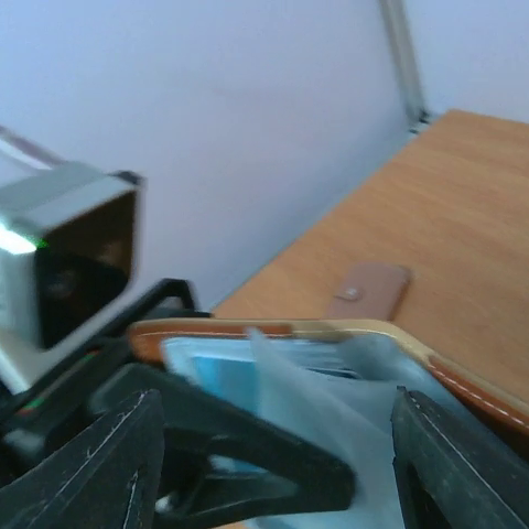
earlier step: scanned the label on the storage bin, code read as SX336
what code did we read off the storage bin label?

the code was SX336.

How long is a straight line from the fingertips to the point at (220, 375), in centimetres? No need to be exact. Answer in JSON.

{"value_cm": 5}

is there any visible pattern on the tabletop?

yes, it has a wood grain look.

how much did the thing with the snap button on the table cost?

i can't tell its price from a photo.

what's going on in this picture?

a black gripper is reaching over an open bag or pouch with brown and tan trim that has pale plastic and something light blue inside, next to a wooden surface.

